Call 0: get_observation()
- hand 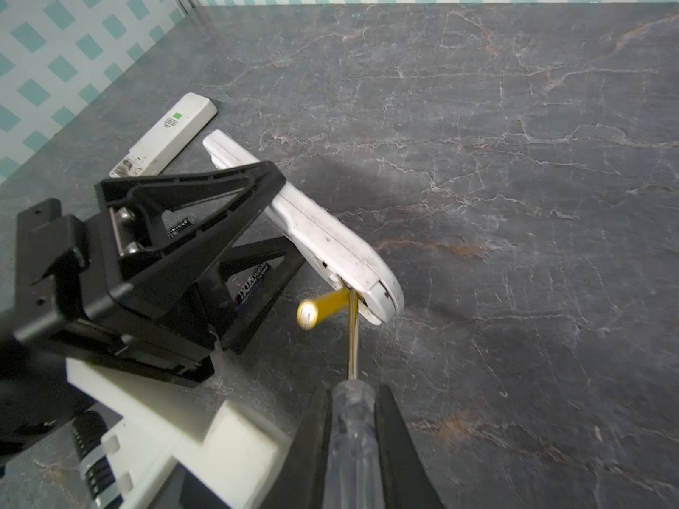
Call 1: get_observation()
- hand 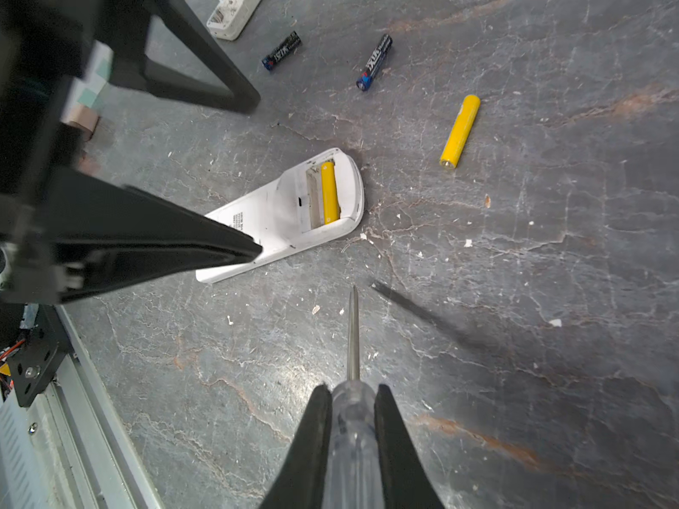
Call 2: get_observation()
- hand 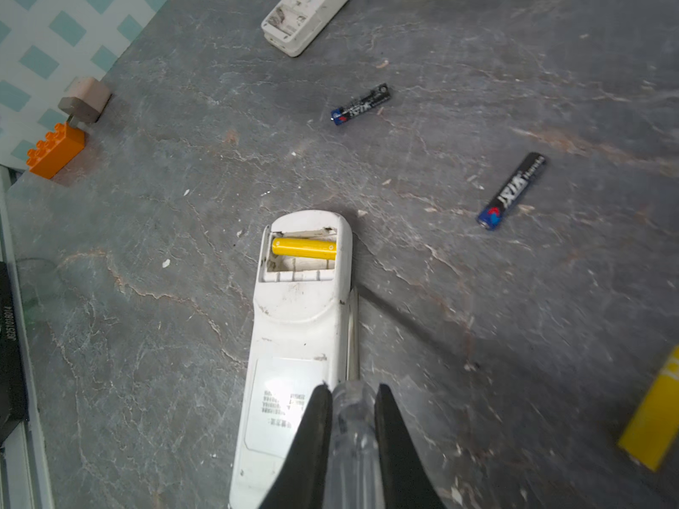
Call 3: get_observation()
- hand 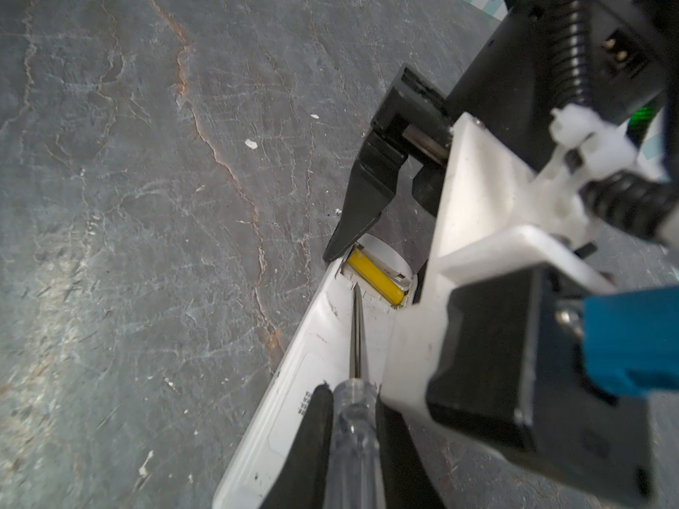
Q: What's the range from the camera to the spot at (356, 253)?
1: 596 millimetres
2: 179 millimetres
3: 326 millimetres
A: 2
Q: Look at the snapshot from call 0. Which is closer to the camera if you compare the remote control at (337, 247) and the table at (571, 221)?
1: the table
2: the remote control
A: 2
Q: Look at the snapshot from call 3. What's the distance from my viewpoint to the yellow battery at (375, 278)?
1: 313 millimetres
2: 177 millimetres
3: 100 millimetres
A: 2
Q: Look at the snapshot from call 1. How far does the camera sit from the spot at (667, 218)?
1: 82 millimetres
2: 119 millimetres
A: 2
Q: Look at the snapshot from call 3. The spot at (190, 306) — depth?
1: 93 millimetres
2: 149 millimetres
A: 2
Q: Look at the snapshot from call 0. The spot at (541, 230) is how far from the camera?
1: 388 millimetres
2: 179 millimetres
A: 2
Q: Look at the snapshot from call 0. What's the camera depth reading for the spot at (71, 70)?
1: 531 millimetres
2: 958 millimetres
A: 1
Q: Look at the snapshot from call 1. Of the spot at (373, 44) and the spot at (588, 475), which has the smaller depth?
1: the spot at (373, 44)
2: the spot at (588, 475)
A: 2
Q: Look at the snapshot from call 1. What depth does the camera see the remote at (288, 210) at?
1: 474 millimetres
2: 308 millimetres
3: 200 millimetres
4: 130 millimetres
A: 3
